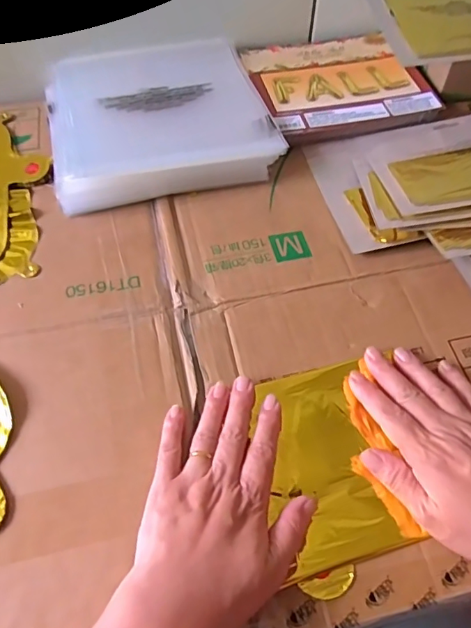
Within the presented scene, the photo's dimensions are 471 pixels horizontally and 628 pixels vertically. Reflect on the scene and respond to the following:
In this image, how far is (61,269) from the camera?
44.9cm

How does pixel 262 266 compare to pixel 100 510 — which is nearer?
pixel 100 510

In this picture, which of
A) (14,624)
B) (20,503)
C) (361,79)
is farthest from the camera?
(361,79)

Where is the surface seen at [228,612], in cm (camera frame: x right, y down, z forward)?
(-0.4, 16.6, 27.7)

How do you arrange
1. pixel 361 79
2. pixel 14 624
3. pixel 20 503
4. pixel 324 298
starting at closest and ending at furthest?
1. pixel 14 624
2. pixel 20 503
3. pixel 324 298
4. pixel 361 79

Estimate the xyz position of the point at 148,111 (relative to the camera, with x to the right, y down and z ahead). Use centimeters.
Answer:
(-9.3, -21.6, 53.5)

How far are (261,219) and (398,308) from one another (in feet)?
0.505

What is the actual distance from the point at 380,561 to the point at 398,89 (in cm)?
49.1

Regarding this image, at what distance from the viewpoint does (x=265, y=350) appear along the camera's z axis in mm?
405

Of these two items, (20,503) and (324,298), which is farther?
(324,298)

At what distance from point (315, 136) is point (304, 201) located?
0.300 feet

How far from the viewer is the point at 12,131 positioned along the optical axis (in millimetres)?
560

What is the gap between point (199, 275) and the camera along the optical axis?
445 millimetres

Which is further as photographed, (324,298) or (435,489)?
(324,298)

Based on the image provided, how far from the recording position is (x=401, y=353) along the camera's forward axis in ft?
1.295

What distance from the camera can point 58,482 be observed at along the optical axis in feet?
1.140

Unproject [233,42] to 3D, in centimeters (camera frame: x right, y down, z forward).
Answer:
(-0.3, -33.2, 61.0)

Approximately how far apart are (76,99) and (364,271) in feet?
1.206

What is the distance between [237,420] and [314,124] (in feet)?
1.122

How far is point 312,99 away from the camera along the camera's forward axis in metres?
0.558

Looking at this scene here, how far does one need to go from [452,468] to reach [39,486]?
27.6 cm

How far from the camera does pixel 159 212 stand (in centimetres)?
49.0

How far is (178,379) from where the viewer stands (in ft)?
1.283
